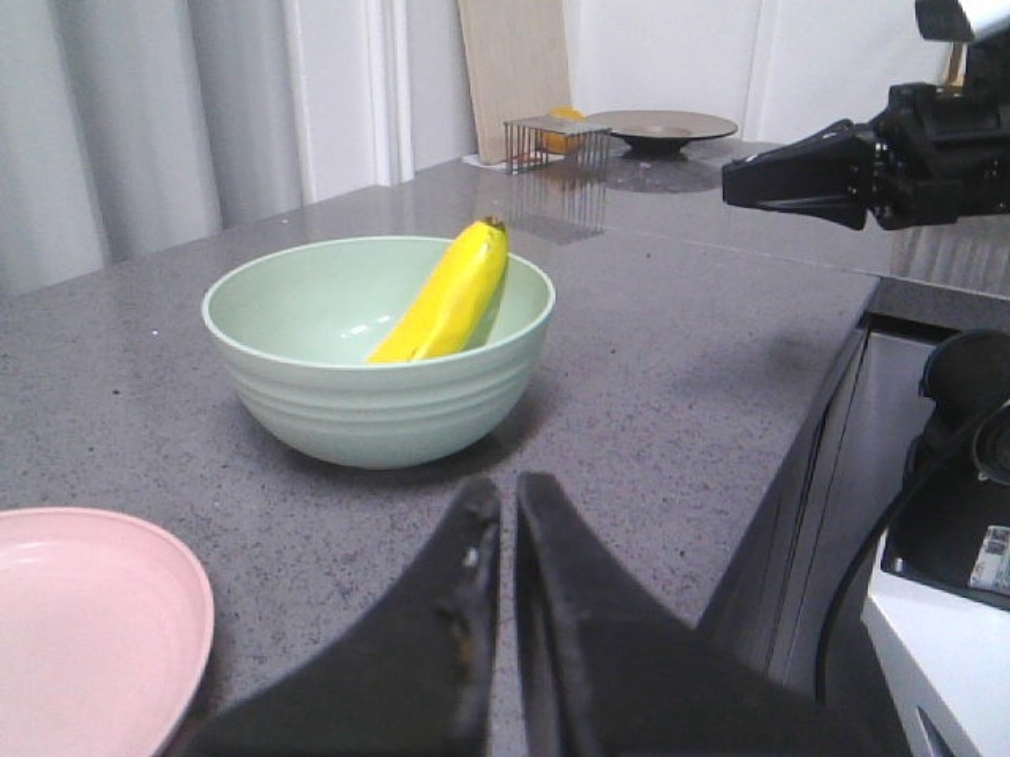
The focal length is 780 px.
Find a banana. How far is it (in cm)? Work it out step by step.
Location: (439, 322)
Endpoints: (425, 284), (479, 323)
Apparent size = sqrt((479 - 425)^2 + (323 - 284)^2) = 67 px
Physical size ≈ 4.2 cm
Distance = focal length * physical size / apparent size = 780 * 4.2 / 67 = 48.9 cm
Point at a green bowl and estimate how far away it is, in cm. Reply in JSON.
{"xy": [295, 319], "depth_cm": 50.9}
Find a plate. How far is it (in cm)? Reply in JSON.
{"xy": [106, 600], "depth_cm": 34.0}
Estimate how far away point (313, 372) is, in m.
0.358
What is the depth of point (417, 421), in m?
0.380
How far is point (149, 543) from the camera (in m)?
0.353
